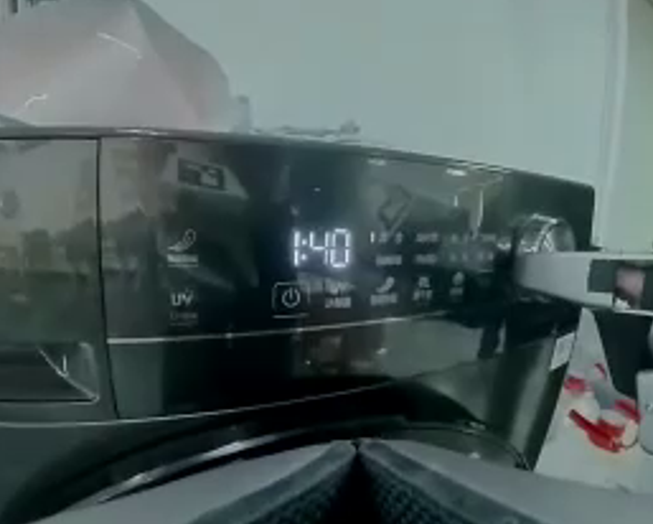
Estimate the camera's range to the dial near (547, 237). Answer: The dial near (547, 237) sits about 25.3 cm away.
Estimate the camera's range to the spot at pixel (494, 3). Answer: The spot at pixel (494, 3) sits about 104.9 cm away.
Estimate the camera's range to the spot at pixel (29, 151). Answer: The spot at pixel (29, 151) sits about 13.2 cm away.
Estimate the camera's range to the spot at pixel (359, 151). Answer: The spot at pixel (359, 151) sits about 18.9 cm away.
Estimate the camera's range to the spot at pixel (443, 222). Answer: The spot at pixel (443, 222) sits about 22.0 cm away.
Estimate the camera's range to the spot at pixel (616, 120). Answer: The spot at pixel (616, 120) sits about 143.9 cm away.
